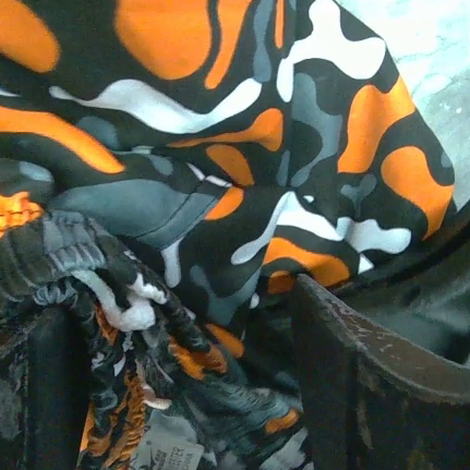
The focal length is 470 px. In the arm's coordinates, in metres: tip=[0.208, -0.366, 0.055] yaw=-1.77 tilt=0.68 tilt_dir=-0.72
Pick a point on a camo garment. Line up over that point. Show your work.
Camo garment: at (113, 139)
Where the gripper would land: (184, 266)
Error right in the image ≈ -0.021 m
Error up in the image ≈ 0.043 m
Image right, in the arm's axes = (cos(yaw), sin(yaw)) = (cos(-1.77), sin(-1.77)) = (-0.198, -0.980)
Image up, in the arm's axes = (-sin(yaw), cos(yaw)) = (0.980, -0.198)
Move = error right × image right + error up × image up = -0.021 × (-0.198, -0.980) + 0.043 × (0.980, -0.198) = (0.046, 0.012) m
Goal = tip + move = (0.208, -0.366) + (0.046, 0.012) = (0.254, -0.354) m
Distance to move = √(0.046² + 0.012²) = 0.048 m
Already lined up (within 0.02 m)? 0.048 ≥ 0.02, so no
